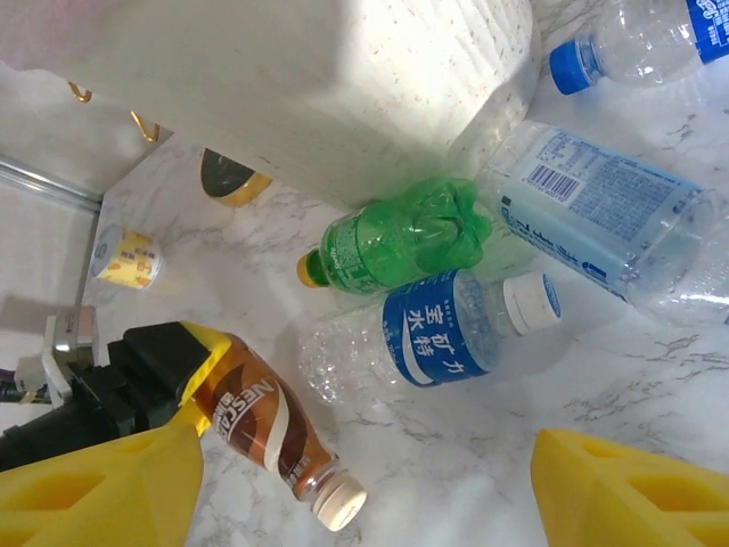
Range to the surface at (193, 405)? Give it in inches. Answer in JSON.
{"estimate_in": 13}
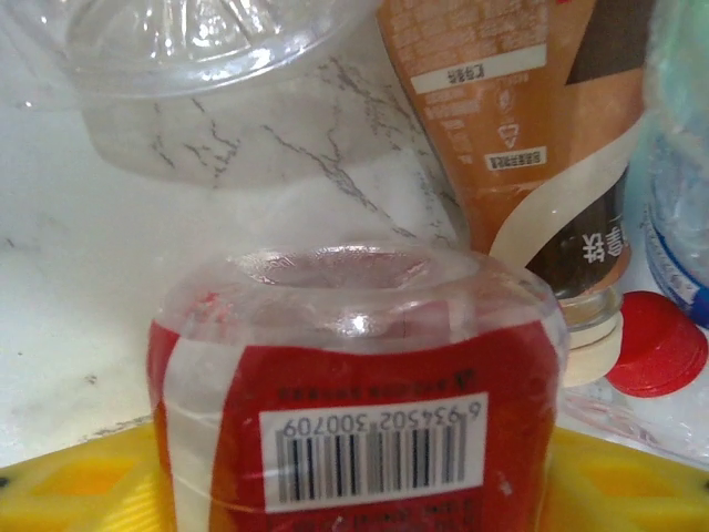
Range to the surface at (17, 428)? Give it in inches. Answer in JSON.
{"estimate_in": 3}
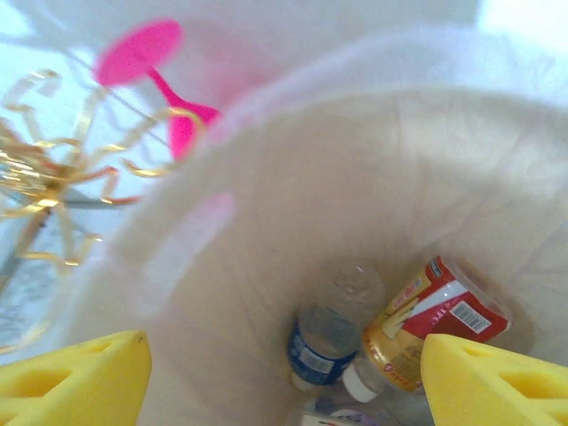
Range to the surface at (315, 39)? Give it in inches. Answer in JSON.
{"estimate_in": 11}
